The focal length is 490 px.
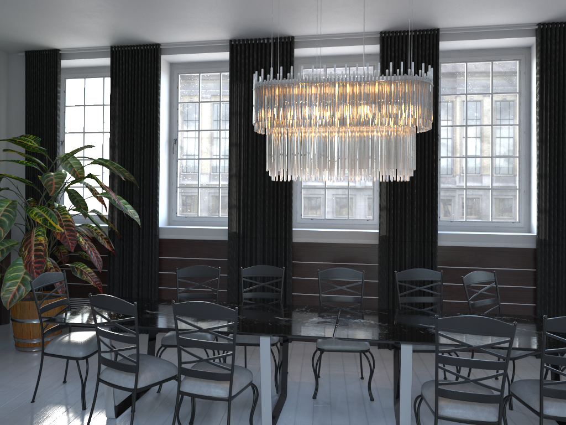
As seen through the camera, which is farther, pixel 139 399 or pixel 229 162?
pixel 229 162

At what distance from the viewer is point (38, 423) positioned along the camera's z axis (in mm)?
3360

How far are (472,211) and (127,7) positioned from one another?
4080 millimetres

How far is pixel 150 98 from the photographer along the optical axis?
5.62m

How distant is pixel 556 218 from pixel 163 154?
429 centimetres

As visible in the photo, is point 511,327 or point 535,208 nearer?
point 511,327

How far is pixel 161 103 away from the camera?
577 centimetres

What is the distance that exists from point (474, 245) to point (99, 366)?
3691mm

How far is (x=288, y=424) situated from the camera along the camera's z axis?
11.1ft

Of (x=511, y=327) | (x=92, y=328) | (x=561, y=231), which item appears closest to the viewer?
(x=511, y=327)

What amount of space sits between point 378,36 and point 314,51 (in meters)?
0.71

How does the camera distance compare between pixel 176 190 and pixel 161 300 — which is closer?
pixel 161 300

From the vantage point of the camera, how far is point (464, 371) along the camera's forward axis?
4.45 m

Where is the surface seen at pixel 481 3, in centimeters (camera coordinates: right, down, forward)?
(177, -169, 437)

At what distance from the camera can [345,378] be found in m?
4.24

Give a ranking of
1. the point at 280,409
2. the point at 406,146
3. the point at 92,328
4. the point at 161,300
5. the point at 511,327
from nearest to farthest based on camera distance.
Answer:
the point at 511,327 < the point at 406,146 < the point at 280,409 < the point at 161,300 < the point at 92,328

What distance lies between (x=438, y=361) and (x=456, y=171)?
317 cm

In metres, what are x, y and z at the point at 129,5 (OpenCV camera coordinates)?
(-1.41, -1.71, 4.49)

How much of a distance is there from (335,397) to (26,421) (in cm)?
223

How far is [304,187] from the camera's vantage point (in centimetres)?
568

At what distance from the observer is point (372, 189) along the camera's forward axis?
5529mm

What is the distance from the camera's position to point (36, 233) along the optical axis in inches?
177

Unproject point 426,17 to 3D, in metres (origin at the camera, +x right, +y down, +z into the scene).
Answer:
(1.38, -1.69, 4.71)
